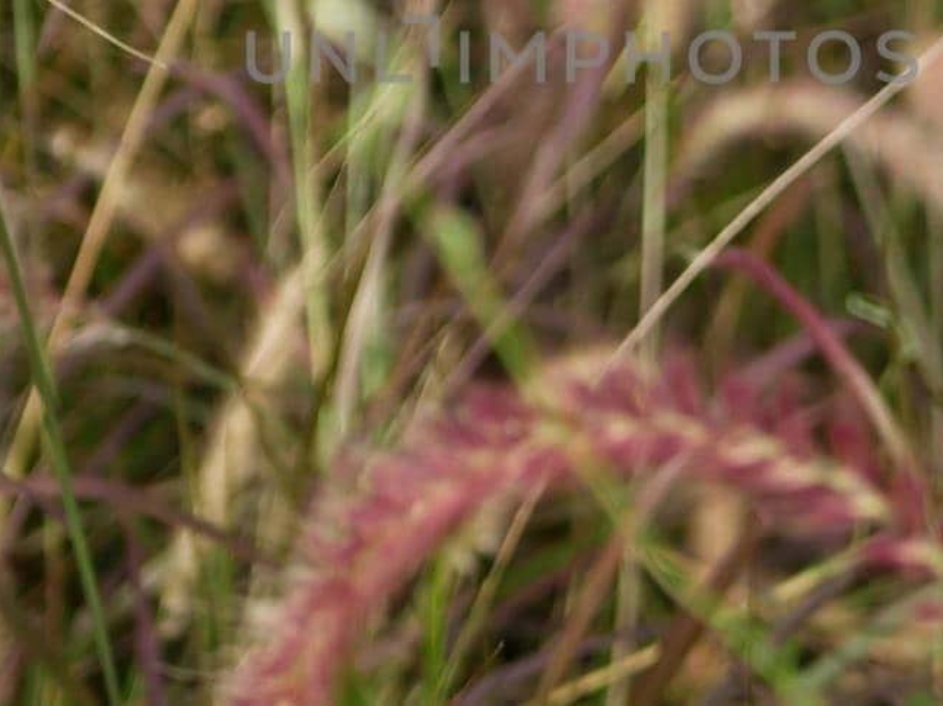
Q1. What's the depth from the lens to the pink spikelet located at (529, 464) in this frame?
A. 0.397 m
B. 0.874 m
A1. B. 0.874 m

